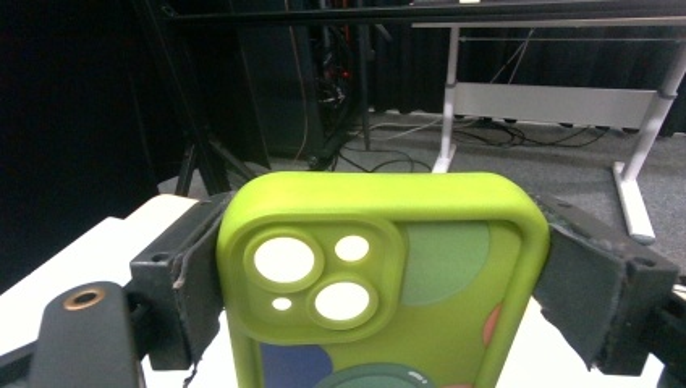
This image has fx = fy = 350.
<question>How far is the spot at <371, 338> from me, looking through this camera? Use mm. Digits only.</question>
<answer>87</answer>
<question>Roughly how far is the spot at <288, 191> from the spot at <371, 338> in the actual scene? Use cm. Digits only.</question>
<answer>4.3</answer>
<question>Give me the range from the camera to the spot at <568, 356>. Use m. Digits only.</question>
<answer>0.319</answer>
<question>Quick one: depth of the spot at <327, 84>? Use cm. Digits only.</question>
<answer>178.1</answer>
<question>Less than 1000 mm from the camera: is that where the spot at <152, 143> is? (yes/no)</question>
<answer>No.</answer>
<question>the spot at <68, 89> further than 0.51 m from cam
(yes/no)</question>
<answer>Yes.</answer>
